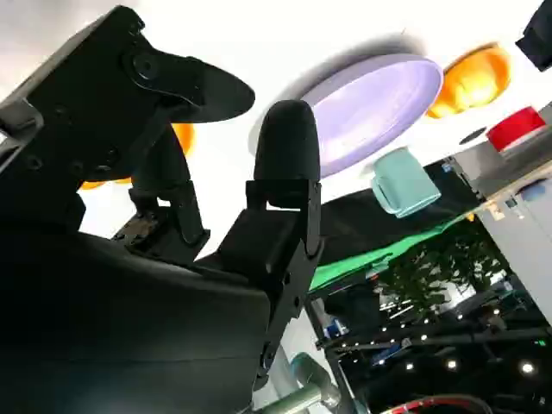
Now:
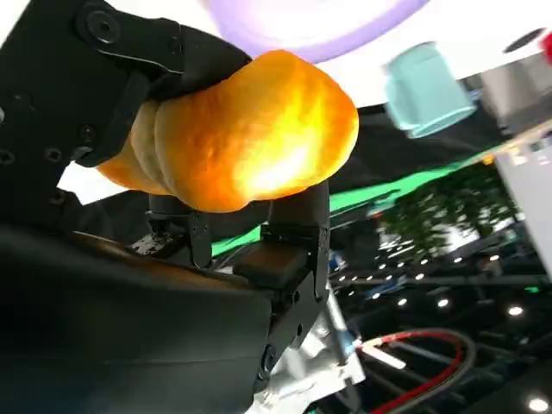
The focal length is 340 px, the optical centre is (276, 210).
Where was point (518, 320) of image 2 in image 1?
[532, 378]
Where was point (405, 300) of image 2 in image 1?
[412, 365]
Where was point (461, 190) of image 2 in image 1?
[451, 245]
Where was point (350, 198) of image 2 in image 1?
[349, 264]
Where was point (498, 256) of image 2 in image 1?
[498, 310]
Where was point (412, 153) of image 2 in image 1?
[400, 221]
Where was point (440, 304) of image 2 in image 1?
[449, 367]
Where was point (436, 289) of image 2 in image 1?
[443, 349]
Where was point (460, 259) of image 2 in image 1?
[461, 316]
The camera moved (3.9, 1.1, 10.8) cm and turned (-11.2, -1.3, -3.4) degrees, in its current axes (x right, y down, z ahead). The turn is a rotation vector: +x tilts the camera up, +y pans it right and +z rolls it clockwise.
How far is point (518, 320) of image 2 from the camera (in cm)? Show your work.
Same point in image 1: (532, 378)
Lens distortion: small
Without the rotation = (532, 378) rotated by (11.2, 1.3, 3.4) degrees = (516, 317)
Disparity in y = 317 - 320 = -3 px, too small to triangulate
Depth ≈ 343.5 cm
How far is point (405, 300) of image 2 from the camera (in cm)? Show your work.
Same point in image 1: (412, 365)
Lens distortion: small
Without the rotation = (412, 365) rotated by (11.2, 1.3, 3.4) degrees = (404, 299)
Disparity in x = 404 - 405 = -1 px, too small to triangulate
Depth ≈ 441.0 cm
